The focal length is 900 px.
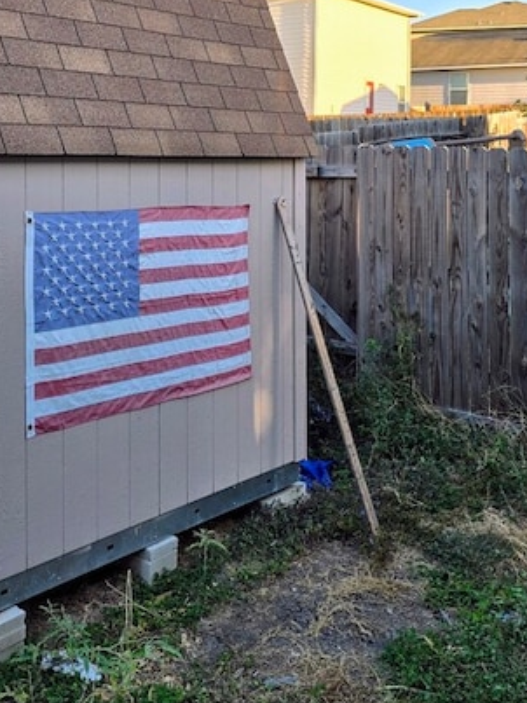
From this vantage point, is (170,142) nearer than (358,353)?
Yes

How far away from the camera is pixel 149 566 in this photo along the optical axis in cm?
388

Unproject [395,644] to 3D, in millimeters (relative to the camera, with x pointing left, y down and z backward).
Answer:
(-447, 996, -3401)

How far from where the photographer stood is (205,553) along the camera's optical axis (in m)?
4.16

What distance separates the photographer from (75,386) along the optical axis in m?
3.43

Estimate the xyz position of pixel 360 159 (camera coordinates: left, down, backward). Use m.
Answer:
(-0.67, -1.32, -6.12)

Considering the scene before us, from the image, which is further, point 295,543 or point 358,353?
point 358,353

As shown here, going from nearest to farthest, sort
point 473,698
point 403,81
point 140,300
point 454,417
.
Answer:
point 473,698 → point 140,300 → point 454,417 → point 403,81

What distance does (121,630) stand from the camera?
351 cm

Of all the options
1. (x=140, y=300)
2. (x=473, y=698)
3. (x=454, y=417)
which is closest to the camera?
(x=473, y=698)

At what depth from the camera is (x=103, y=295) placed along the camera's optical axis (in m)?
3.53

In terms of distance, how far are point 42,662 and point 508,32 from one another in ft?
90.1

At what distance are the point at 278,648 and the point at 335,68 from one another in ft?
62.0

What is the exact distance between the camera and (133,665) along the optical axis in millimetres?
3155

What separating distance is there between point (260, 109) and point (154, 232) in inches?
38.1

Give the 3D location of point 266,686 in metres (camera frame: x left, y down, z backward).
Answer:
(0.00, 1.07, -3.18)

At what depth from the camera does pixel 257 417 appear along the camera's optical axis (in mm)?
4468

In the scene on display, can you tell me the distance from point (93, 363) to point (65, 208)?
0.62 metres

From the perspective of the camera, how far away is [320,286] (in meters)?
6.85

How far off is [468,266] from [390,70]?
18533mm

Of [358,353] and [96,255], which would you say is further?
[358,353]

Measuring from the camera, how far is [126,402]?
367 centimetres

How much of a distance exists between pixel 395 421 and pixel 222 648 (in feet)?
7.87
